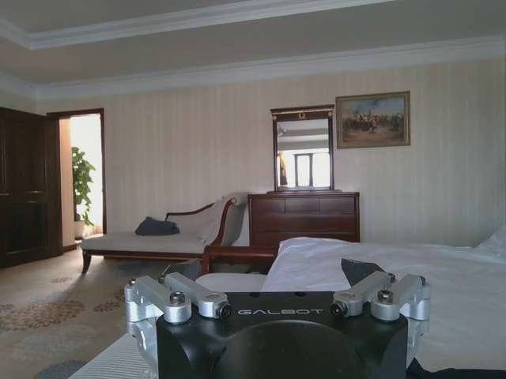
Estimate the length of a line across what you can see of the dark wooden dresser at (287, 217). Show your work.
True size: about 108.7 cm
Opposite edges: (249, 219), (358, 215)
Size in the image = sqrt((358 - 249)^2 + (219 - 215)^2) = 109 px
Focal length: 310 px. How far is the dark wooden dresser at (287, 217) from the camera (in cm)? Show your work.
Depth = focal length * true size / size in the image = 310 * 108.7 / 109 = 309.1 cm
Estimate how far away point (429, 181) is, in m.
3.281
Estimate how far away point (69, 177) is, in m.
4.519
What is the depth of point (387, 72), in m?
3.349
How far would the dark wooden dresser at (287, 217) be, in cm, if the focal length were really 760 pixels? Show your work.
Depth = focal length * true size / size in the image = 760 * 108.7 / 109 = 757.9 cm
